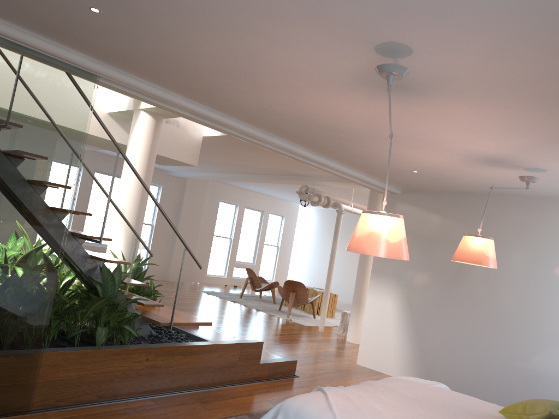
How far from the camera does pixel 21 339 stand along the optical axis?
307 centimetres

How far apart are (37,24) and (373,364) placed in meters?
5.26

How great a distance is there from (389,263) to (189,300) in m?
4.64

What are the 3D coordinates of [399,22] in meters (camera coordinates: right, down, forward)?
(0.50, -0.78, 2.01)

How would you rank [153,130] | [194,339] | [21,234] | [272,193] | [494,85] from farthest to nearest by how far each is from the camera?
[272,193], [153,130], [194,339], [21,234], [494,85]

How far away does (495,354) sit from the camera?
5.26 m

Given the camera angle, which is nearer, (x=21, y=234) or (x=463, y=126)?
(x=21, y=234)

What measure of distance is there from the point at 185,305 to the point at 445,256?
4872 millimetres

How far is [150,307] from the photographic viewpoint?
4.81 metres

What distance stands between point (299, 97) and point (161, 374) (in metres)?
2.48

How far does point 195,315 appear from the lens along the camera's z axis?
7.96m

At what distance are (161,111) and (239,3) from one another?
339 cm

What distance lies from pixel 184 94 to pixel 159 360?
2.13 m

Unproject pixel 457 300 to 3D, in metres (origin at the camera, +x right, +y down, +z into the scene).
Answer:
(2.06, 1.06, 5.63)

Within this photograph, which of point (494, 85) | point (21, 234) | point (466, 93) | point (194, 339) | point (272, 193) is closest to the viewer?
point (494, 85)

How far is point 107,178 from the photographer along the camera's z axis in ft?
36.2

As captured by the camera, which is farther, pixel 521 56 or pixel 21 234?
pixel 21 234

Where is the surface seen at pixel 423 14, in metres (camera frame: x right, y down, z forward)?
(0.57, -0.77, 1.92)

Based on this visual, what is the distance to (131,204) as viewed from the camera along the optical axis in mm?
5270

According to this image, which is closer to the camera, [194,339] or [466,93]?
[466,93]

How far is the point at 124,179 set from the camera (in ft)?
17.4

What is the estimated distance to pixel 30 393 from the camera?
10.3ft

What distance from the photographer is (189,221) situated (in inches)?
496
